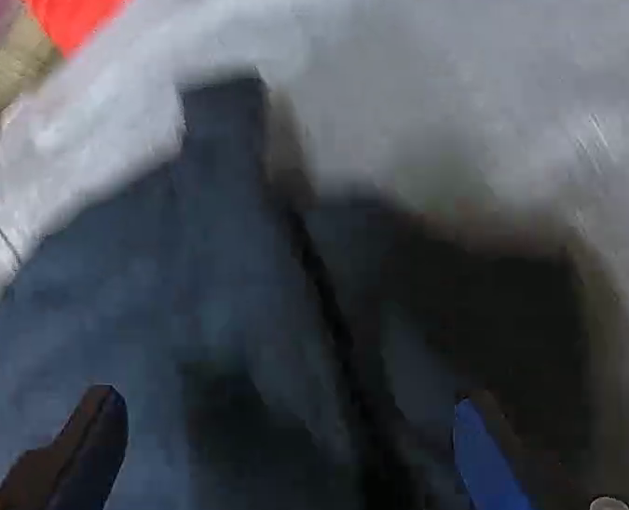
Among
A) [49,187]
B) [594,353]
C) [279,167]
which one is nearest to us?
[594,353]

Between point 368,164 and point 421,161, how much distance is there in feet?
0.078

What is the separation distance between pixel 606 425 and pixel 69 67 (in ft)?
2.039

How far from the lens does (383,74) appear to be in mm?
220

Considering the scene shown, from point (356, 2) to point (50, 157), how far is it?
0.407m

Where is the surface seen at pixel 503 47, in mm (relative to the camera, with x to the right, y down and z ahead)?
(67, -72, 183)

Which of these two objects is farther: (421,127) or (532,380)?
(421,127)

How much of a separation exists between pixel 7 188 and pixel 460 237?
54.5cm

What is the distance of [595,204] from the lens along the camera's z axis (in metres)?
0.146

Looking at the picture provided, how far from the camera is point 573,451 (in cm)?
12.8

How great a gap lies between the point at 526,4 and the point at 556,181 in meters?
0.071

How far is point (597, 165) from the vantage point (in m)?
0.149

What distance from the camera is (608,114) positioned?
14.9 cm

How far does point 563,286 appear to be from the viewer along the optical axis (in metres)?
0.145

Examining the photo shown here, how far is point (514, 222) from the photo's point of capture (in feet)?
0.539

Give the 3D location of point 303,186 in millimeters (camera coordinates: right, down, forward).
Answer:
(-5, -28, 235)

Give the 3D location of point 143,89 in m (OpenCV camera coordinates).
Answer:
(-0.127, -0.124, 0.404)

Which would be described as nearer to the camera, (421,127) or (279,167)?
(421,127)

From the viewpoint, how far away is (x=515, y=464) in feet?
0.283

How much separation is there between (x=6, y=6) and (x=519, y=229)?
90.4 cm

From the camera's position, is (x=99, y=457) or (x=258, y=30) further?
(x=258, y=30)

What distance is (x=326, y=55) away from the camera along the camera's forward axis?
250 millimetres

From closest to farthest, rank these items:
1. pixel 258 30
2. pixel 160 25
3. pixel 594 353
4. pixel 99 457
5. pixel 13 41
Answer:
pixel 99 457 → pixel 594 353 → pixel 258 30 → pixel 160 25 → pixel 13 41
